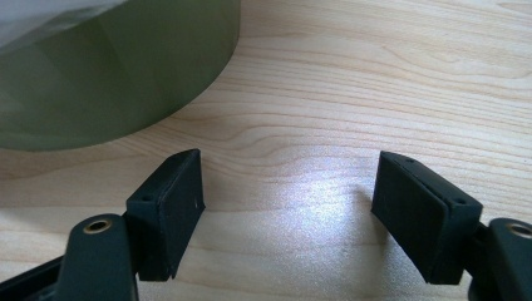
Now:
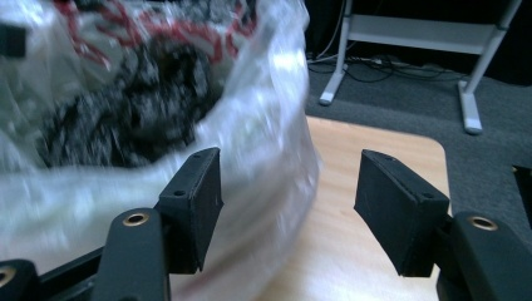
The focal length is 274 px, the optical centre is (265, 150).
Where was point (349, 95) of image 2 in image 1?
out of view
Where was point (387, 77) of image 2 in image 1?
out of view
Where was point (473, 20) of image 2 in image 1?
out of view
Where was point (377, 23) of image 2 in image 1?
out of view
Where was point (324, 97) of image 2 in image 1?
out of view
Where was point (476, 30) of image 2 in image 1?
out of view
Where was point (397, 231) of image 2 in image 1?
on the gripper
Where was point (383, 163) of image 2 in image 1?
on the gripper
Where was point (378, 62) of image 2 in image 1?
out of view
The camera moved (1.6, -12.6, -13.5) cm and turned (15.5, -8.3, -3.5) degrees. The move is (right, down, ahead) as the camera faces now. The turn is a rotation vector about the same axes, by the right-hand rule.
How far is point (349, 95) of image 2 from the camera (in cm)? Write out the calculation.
In image 1: out of view, so can't triangulate
Depth ≈ 162.7 cm
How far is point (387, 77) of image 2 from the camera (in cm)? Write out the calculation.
In image 1: out of view, so can't triangulate
Depth ≈ 175.4 cm
